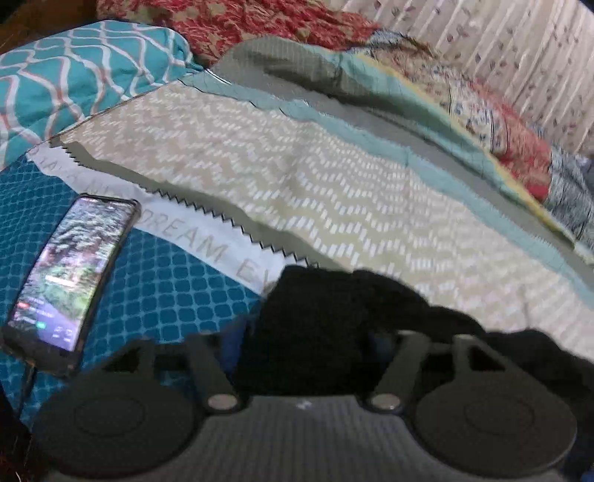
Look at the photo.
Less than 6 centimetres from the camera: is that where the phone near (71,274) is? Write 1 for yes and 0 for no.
0
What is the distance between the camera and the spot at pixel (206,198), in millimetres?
227
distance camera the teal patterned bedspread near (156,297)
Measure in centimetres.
16.0
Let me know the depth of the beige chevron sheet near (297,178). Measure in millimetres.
279
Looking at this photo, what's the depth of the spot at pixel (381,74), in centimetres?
50.8
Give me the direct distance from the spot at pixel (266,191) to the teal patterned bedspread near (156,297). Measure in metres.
0.146
